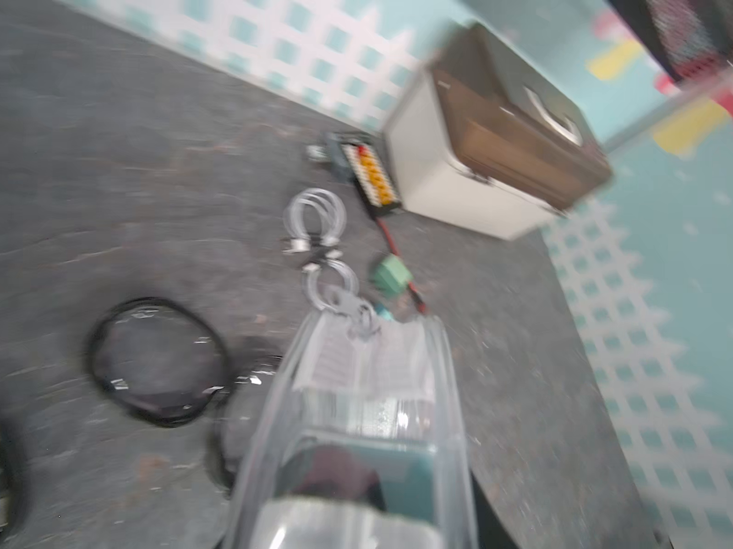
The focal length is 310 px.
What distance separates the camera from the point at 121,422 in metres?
0.243

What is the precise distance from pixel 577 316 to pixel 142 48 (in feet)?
3.127

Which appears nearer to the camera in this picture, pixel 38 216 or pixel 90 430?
pixel 90 430

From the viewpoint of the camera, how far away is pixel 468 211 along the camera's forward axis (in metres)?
0.538

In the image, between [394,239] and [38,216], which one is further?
[394,239]

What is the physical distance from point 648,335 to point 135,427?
865mm

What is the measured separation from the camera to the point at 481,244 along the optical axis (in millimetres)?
618

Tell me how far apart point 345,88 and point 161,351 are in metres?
0.463

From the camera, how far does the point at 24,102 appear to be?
0.286 meters

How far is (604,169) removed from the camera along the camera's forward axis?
0.501 m

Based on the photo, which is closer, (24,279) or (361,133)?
(24,279)

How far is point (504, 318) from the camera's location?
1.861 feet

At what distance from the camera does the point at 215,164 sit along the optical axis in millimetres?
369

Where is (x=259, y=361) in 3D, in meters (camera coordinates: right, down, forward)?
(-0.109, 0.083, 0.314)

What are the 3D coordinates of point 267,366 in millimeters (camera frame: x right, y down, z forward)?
(-101, 88, 317)

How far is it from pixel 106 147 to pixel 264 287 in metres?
0.207

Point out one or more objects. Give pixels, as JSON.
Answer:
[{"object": "bag", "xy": [373, 380]}]

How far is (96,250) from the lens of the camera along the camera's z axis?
274 millimetres
